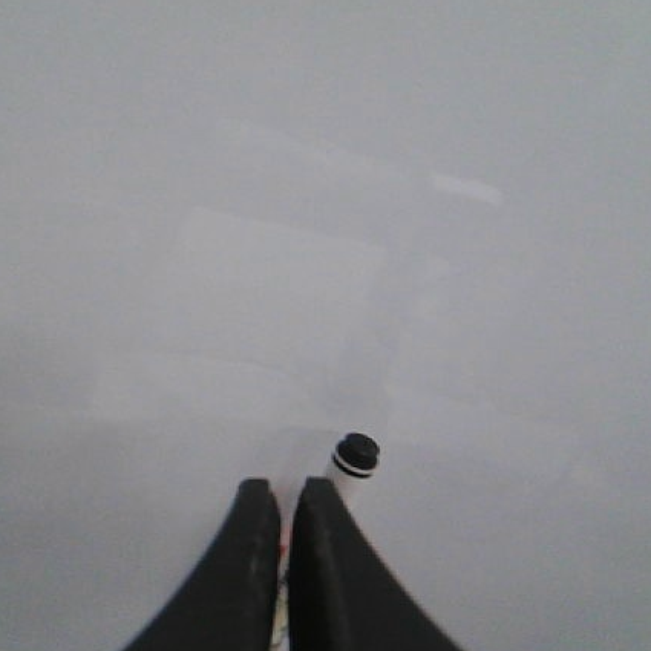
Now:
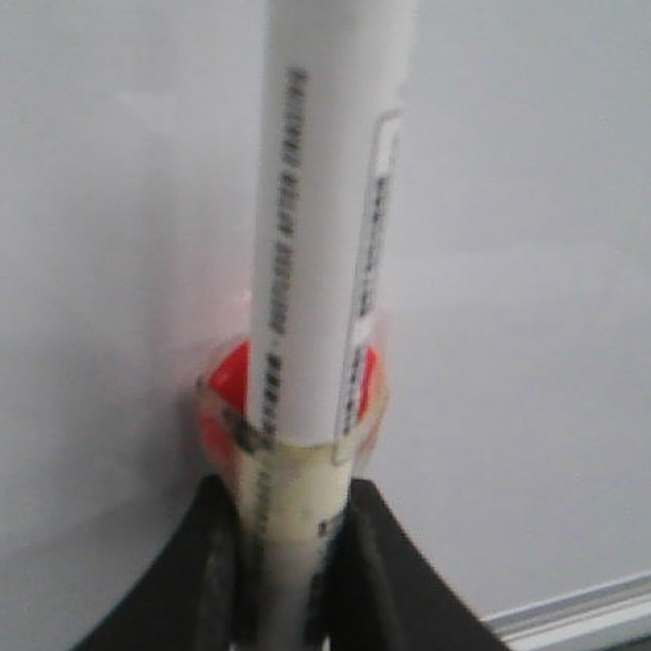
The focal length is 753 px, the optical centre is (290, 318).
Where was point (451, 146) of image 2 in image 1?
[404, 506]
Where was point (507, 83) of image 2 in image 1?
[431, 489]
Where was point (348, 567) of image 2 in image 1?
on the gripper
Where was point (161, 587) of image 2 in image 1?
on the gripper
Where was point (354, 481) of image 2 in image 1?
on the gripper
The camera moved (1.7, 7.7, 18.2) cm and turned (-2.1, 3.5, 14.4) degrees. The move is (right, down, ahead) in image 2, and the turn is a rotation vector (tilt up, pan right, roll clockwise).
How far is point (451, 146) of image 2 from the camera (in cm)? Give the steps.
Same point in image 1: (404, 506)
Lens distortion: small
Corrected for the turn = (404, 506) rotated by (2.1, -3.5, -14.4) degrees = (396, 448)
Shift in y = 448 - 146 = 302 px
Pixels from centre = 448 - 318 = 130 px
Depth = (focal length * move down - pixels from centre * move ahead) / shift = (753 * 7.7 - 130 * 18.2) / 302 = (5798.1 - 2366) / 302 = 3432.1 / 302 = 11.4 cm
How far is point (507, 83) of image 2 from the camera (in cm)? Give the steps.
Same point in image 1: (431, 489)
Lens distortion: small
Corrected for the turn = (431, 489) rotated by (2.1, -3.5, -14.4) degrees = (417, 425)
Shift in y = 425 - 83 = 342 px
Pixels from centre = 425 - 318 = 107 px
Depth = (focal length * move down - pixels from centre * move ahead) / shift = (753 * 7.7 - 107 * 18.2) / 342 = (5798.1 - 1947.4) / 342 = 3850.7 / 342 = 11.3 cm
